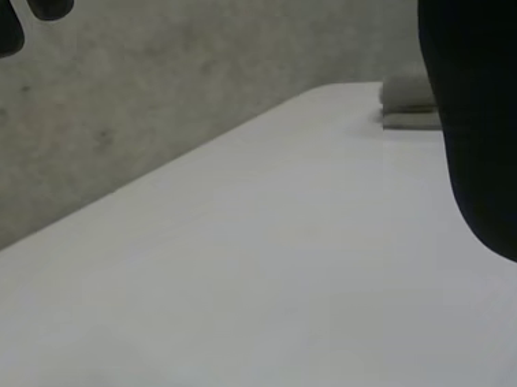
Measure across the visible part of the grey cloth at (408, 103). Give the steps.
Actual span ≈ 6.4 cm
Endpoints: (407, 75), (410, 129)
Apparent span = √((410 - 407)² + (129 - 75)²) = 54 px
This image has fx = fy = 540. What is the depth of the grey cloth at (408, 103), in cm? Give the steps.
Depth = focal length × actual span / apparent span = 540 × 6.4 / 54 = 64.0 cm
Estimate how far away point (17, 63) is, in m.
0.64
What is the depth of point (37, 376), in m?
0.38
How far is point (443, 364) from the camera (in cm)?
28.4
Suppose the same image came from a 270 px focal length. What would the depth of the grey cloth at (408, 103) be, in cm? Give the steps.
Depth = focal length × actual span / apparent span = 270 × 6.4 / 54 = 32.0 cm
